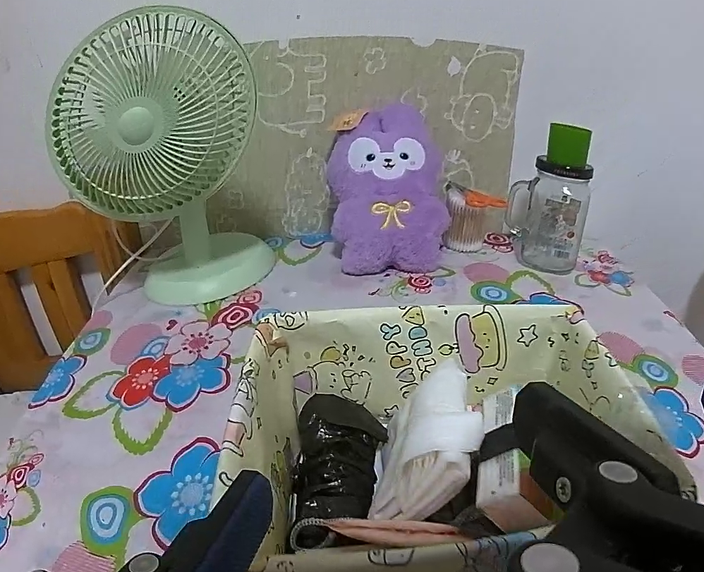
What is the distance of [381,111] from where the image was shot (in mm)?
541

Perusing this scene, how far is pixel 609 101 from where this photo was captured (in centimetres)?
52.9

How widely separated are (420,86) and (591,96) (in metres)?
0.25

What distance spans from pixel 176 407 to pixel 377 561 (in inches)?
10.25

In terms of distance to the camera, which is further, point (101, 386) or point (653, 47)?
point (653, 47)

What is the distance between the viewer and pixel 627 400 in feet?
0.57

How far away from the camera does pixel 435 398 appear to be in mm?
207

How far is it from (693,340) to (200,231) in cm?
58.4

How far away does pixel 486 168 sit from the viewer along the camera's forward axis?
1.933 feet

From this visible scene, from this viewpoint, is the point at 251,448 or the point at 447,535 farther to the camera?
the point at 251,448

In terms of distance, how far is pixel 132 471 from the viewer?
0.27 metres

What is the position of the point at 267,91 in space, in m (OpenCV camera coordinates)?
(-0.121, -0.265, 0.541)

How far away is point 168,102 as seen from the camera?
337mm

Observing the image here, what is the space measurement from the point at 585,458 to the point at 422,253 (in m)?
0.43

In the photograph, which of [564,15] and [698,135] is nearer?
[564,15]

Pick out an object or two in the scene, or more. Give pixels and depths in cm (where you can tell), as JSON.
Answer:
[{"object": "green-lidded glass jar", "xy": [554, 218]}, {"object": "pale yellow cartoon-print fabric basket", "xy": [420, 324], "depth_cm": 24.8}, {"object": "white cloth", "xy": [427, 443], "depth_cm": 17.8}, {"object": "purple plush toy", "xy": [389, 190], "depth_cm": 48.7}, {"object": "flat pink wipes pack", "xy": [392, 527], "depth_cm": 16.3}, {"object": "green desk fan", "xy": [152, 147], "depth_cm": 35.2}]

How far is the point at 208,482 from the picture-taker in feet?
0.84

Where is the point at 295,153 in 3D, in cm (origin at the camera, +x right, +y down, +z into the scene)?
(-8.1, -18.5, 58.3)
